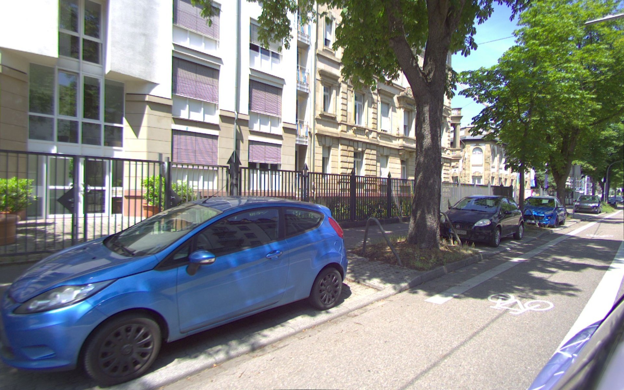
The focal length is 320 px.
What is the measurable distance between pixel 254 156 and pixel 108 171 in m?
6.41

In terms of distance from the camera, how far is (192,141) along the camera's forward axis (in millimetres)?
14121

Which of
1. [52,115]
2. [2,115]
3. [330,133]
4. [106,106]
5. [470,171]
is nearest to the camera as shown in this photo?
[2,115]

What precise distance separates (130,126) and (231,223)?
1022cm

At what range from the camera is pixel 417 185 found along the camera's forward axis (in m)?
7.68

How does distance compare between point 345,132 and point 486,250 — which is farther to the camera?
point 345,132

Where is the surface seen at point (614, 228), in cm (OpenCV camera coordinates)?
(1340, 158, 1412)

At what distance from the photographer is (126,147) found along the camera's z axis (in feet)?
41.8

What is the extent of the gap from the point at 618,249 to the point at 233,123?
14.5 meters

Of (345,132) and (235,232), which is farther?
(345,132)

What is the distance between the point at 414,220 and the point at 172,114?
429 inches

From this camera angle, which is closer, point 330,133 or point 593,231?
point 593,231

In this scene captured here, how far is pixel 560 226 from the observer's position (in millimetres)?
15496

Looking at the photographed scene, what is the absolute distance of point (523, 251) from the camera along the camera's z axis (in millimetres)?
8709

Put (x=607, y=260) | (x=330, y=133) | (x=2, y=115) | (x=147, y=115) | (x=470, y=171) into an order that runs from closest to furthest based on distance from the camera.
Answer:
(x=607, y=260)
(x=2, y=115)
(x=147, y=115)
(x=330, y=133)
(x=470, y=171)

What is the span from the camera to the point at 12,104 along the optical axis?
33.9 ft

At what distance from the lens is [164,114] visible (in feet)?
43.6

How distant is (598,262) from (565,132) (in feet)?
55.0

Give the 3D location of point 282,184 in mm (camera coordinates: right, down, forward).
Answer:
(-1395, -355, 17547)

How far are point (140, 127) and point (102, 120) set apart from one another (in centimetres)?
390

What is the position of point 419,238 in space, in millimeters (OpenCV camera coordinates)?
(2629, 1081, 7620)

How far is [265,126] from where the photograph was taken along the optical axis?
17007 mm

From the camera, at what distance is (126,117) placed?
12749 millimetres
